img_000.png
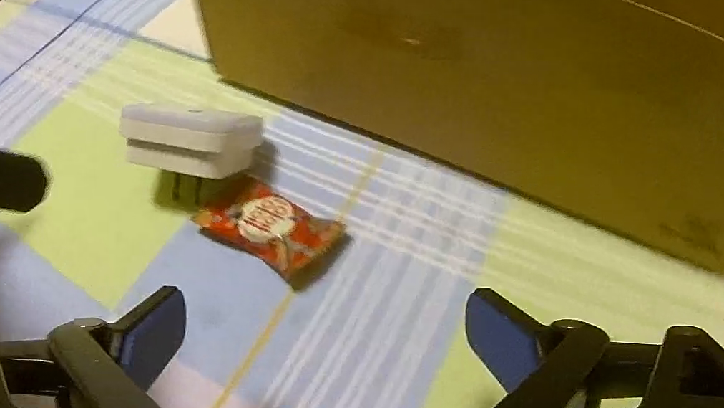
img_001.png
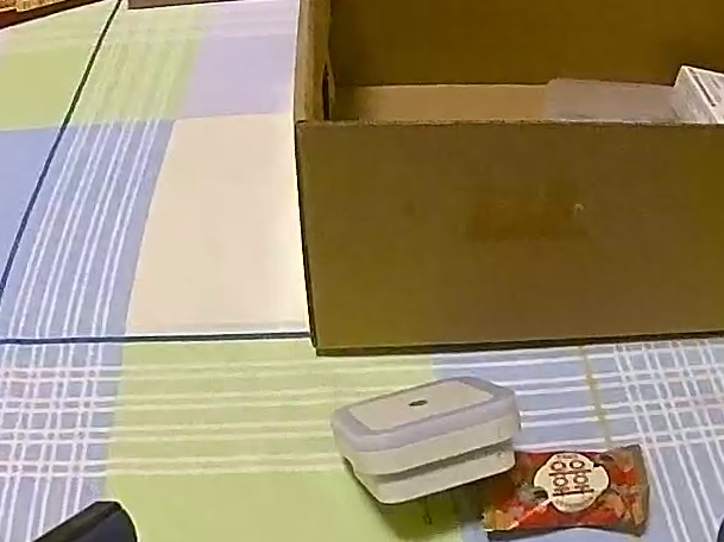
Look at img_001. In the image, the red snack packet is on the right.
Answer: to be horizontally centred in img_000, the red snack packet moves right.
